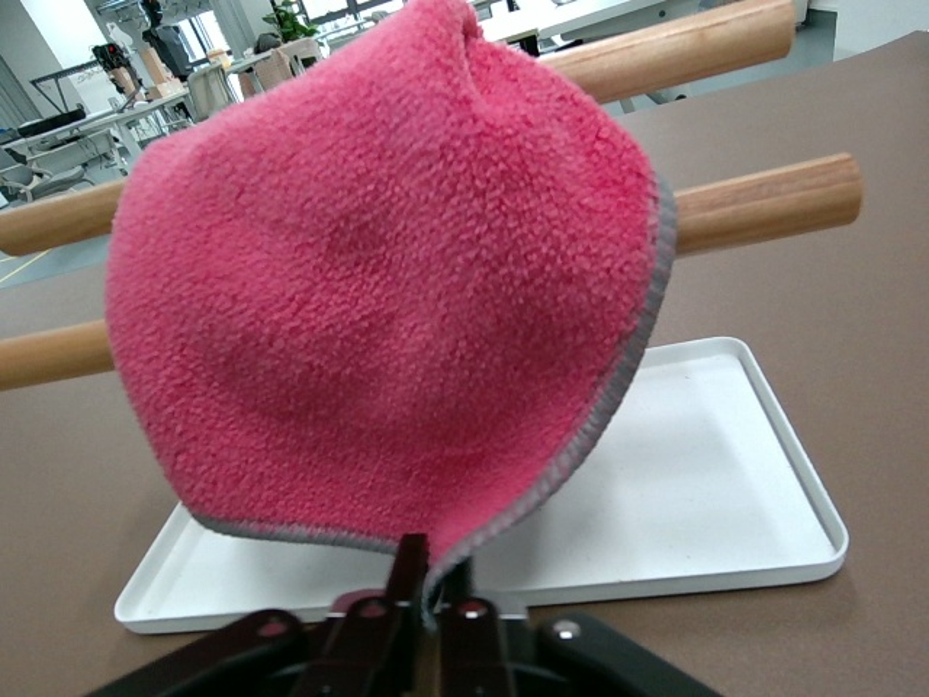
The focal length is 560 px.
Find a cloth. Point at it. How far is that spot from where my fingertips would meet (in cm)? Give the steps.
Where the fingertips would meet: pixel (433, 567), depth ≈ 16.4 cm
Cloth: pixel (388, 275), depth ≈ 12.2 cm
Forward = object depth − fingertip depth = 12.2 − 16.4 = -4.2 cm
Right of the fingertips ≈ -0.7 cm
Down from the fingertips ≈ -7.9 cm
Straight-line distance = √(forward² + right² + down²) = √((-4.2)² + (-0.7)² + (-7.9)²) = 9.0 cm
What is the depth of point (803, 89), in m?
0.469
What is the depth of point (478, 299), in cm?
11.7
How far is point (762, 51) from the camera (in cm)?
13.0
